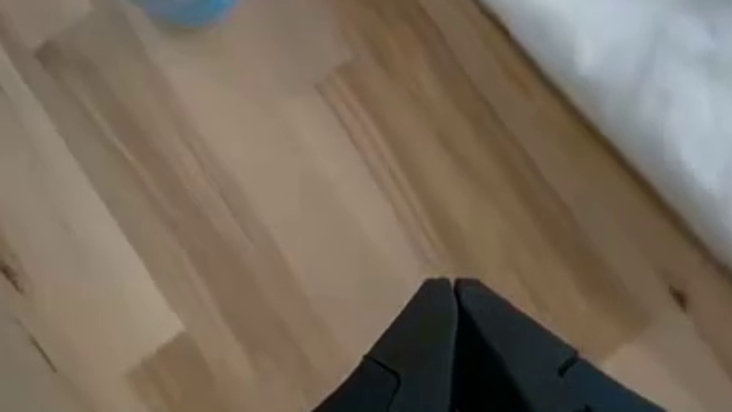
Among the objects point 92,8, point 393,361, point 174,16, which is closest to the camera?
point 393,361

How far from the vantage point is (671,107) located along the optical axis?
0.227m

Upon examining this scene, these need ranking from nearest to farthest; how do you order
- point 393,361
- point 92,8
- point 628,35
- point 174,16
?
point 393,361 → point 628,35 → point 174,16 → point 92,8

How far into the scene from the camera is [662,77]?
0.229 meters

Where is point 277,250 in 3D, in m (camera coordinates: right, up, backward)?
(-0.038, -0.019, -0.270)

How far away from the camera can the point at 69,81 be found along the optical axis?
0.932 feet

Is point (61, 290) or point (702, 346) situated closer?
point (702, 346)

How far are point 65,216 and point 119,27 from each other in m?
0.088

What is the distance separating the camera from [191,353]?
27.0cm

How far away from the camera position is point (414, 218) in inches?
10.50

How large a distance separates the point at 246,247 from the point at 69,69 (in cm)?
11.5

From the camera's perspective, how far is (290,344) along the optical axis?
0.875ft

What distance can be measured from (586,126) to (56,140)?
235mm

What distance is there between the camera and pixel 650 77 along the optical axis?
0.754 feet

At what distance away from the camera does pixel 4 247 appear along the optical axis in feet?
0.918

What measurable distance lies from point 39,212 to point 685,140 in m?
0.271

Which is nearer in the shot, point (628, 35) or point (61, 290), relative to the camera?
point (628, 35)

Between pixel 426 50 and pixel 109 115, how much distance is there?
14.4 centimetres

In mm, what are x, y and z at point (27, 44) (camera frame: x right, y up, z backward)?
(-153, 73, -287)

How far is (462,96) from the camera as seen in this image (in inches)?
10.59

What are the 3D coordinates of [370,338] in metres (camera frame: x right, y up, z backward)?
(0.002, -0.056, -0.264)

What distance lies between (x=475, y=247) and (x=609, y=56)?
0.094 meters

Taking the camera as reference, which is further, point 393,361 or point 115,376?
point 115,376
